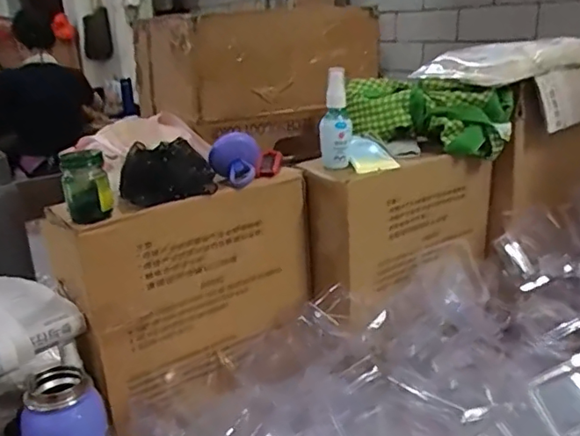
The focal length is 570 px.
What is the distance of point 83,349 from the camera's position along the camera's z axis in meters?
0.626

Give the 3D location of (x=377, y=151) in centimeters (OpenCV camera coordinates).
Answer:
(11.5, -8.8, 75.8)

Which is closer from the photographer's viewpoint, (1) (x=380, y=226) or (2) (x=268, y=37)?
(1) (x=380, y=226)

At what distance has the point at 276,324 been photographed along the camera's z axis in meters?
0.740

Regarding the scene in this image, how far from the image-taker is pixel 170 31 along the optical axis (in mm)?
901

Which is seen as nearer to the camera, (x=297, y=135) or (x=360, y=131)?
(x=360, y=131)

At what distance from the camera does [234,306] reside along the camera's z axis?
700 mm

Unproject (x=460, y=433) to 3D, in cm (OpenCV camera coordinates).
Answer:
(17.3, 21.9, 58.3)

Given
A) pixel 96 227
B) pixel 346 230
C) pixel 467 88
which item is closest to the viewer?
pixel 96 227

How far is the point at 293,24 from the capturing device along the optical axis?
83.2 centimetres

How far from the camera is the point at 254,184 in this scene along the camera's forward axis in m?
0.672

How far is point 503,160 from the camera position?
0.807 meters

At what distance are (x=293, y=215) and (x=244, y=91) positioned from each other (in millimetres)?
282

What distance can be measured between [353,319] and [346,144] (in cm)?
21.8

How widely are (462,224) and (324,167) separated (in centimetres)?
22.3

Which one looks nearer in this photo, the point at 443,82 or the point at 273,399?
the point at 273,399

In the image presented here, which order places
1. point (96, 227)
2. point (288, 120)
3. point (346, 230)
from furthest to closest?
point (288, 120) → point (346, 230) → point (96, 227)

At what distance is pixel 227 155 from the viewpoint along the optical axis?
67.4 cm

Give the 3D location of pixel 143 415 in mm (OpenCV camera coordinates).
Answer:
(-163, 219, 638)

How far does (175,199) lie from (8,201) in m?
0.553

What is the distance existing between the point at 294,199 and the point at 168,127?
27.0 centimetres

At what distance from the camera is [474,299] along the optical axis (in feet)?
2.396

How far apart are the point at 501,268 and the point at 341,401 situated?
1.041 ft
